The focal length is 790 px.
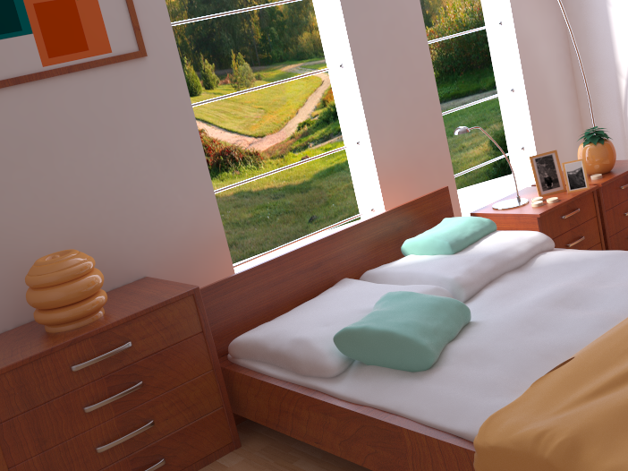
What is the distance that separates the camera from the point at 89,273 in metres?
2.60

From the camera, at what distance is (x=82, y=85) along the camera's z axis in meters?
2.88

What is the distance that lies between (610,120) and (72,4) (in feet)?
10.3

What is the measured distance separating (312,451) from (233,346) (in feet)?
1.53

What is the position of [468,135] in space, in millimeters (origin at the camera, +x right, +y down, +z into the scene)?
(1235, -802, 6447)

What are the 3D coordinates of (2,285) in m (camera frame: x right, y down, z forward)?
(-1.09, 0.17, 2.72)

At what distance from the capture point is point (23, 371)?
2.38m

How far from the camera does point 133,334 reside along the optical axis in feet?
8.55

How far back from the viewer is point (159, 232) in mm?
3097

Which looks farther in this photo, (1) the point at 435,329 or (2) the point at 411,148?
(2) the point at 411,148

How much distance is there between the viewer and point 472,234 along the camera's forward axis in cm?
332

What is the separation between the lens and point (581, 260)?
308cm

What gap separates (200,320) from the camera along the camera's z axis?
276 centimetres

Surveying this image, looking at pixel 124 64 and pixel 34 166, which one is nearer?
pixel 34 166

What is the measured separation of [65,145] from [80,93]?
0.20 metres

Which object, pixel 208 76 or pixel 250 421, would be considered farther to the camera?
pixel 208 76

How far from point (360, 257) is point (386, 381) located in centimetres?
107

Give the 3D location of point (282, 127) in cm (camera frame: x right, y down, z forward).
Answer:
(-24, -80, 587)

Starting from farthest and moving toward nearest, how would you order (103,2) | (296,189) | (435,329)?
(296,189) → (103,2) → (435,329)

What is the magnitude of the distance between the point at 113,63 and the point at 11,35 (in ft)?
1.26

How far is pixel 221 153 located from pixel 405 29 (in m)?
2.13

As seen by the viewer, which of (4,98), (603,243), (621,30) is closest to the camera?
(4,98)

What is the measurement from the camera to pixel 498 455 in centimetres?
191
